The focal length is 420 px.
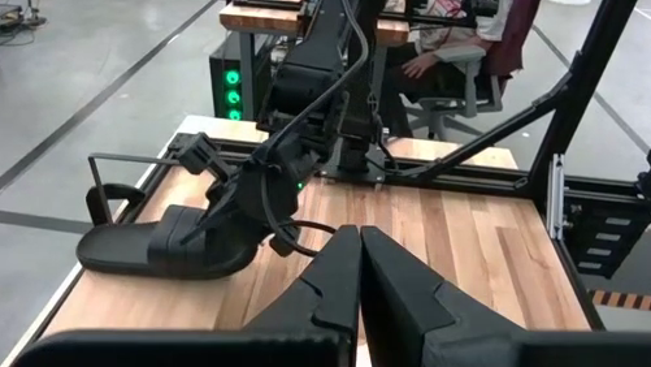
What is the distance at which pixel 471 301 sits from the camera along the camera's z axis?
6.6 cm

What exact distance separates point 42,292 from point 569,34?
493.5 cm

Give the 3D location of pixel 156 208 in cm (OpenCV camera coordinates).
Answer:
(-30.1, 4.5, 75.2)

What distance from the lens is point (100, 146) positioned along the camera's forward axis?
2340 mm

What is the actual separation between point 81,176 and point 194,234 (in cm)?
190.8

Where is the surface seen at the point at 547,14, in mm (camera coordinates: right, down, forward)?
(2606, -1974, 4838)

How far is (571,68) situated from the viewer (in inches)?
27.46

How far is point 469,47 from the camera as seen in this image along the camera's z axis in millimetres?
1669

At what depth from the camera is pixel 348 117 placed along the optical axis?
30.42 inches

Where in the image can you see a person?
(494, 26)

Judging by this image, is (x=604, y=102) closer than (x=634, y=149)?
No

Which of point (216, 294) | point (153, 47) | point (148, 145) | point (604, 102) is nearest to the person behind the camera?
point (216, 294)

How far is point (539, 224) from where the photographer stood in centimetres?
78.6

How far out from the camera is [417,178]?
2.776 ft

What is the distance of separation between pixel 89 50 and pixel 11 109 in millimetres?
994

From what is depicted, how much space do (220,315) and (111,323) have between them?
0.131 m

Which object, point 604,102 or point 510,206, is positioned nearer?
point 510,206

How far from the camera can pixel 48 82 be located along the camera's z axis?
2.873m
